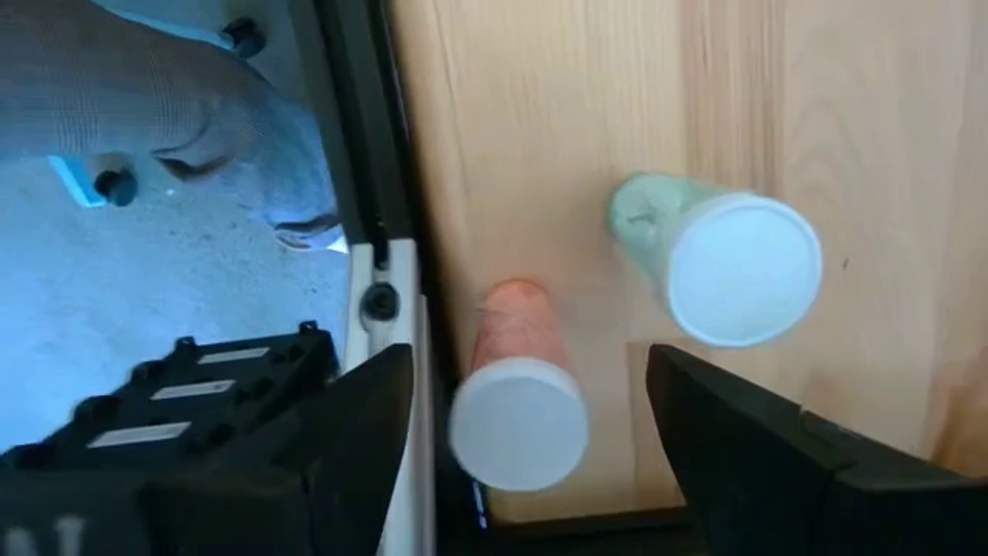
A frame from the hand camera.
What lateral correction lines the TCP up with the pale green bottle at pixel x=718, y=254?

Roughly 0.027 m to the right for the pale green bottle at pixel x=718, y=254.

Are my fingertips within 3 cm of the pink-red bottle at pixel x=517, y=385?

yes

